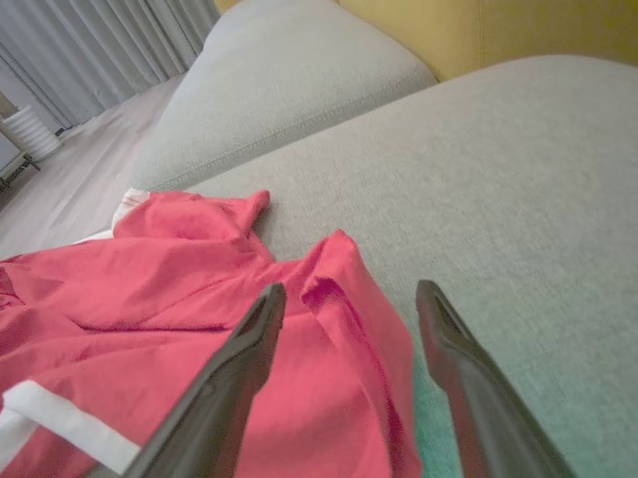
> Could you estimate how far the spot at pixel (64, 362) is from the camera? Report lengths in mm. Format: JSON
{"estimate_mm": 173}
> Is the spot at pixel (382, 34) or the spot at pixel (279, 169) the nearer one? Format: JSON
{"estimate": "spot at pixel (279, 169)"}
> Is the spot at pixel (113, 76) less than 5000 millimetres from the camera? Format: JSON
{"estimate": true}
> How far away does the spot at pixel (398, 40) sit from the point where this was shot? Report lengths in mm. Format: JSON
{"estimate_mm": 635}
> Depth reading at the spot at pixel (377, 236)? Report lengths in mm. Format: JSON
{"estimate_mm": 201}
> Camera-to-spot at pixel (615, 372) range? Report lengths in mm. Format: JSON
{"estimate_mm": 111}
